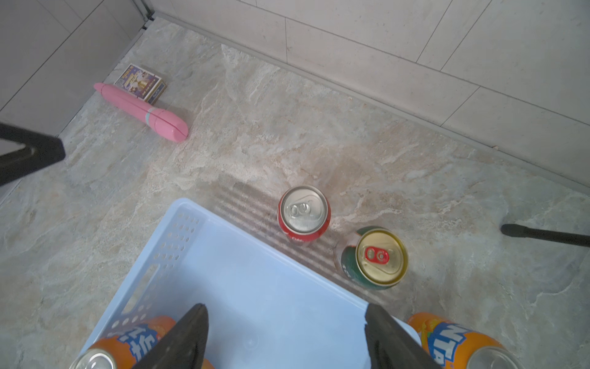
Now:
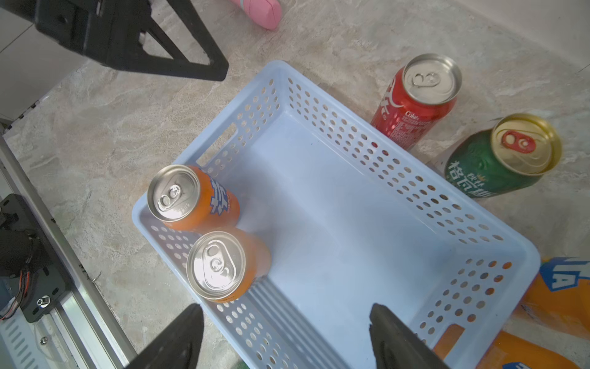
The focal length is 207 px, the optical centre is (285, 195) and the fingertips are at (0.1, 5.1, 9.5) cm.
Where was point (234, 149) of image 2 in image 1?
[163, 277]
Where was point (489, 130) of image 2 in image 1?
[356, 248]
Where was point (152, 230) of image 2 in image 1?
out of view
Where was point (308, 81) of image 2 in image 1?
[211, 214]
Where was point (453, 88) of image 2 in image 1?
[323, 213]
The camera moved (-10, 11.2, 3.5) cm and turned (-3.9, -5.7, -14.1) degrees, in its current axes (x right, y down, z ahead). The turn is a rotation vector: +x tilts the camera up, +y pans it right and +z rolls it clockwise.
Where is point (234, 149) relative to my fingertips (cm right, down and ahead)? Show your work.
In image 1: (163, 277)
Lens distortion: small, but non-square pixels can throw off triangulation
Depth ≈ 30.4 cm
Right of the camera ≈ -7.5 cm
Down from the camera ≈ -6.3 cm
From the fingertips = (right, down, depth) − fingertips = (-7.5, -6.3, 30.4) − (0.1, 5.1, 9.5) = (-7.6, -11.4, 20.9) cm
Would the fingertips close on that exact spot? no
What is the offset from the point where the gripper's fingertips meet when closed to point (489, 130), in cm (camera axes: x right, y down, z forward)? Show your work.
In image 1: (356, 248)
Lens distortion: small
Without the rotation = (356, 248) rotated by (3.9, 5.7, 14.1) degrees = (364, 253)
Disparity in x = 364 − 489 = -125 px
Pixels from centre = 364 − 285 = 79 px
Depth = (focal length × move right − pixels from centre × move ahead) / disparity = (207 × (-10) − 79 × 3.5) / (-125) = (-2070 − 276.5) / (-125) = -2346.5 / (-125) = 18.8 cm
Right of the camera ≈ 18.6 cm
Down from the camera ≈ -5.5 cm
From the fingertips = (right, down, depth) − fingertips = (18.6, -5.5, 18.8) − (0.1, 5.1, 9.5) = (18.5, -10.6, 9.3) cm
Would the fingertips close on that exact spot? no
